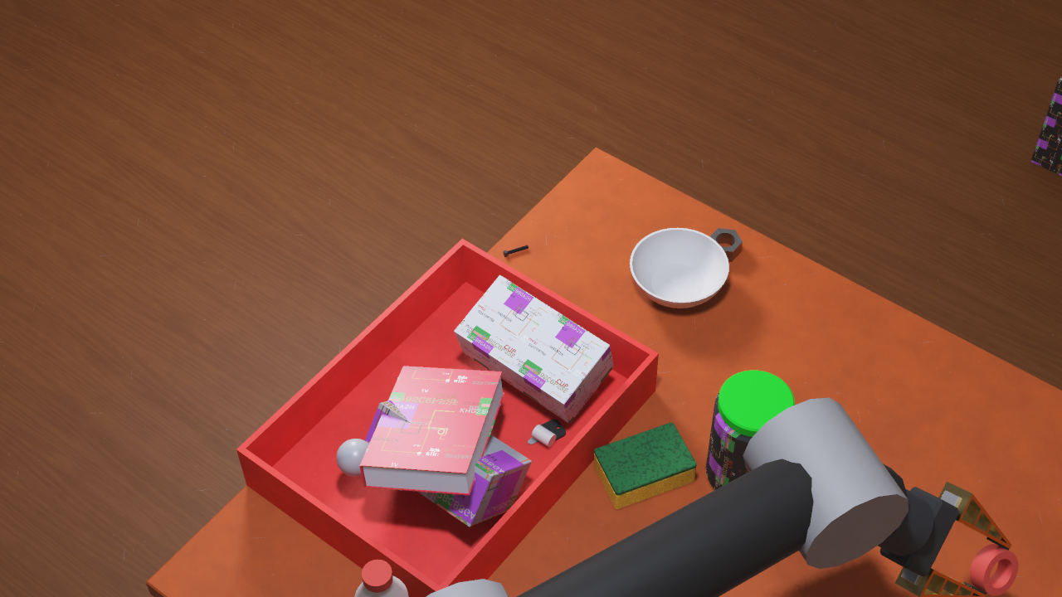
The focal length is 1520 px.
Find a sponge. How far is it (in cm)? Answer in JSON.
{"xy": [644, 465], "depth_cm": 174.2}
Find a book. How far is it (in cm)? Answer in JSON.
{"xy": [434, 431], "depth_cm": 167.8}
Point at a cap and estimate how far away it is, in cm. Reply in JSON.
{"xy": [543, 435], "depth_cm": 178.7}
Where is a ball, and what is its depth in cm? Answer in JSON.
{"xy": [351, 456], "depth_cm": 168.8}
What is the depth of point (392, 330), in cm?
186.5
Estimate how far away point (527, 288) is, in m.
1.877
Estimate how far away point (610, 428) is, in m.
1.784
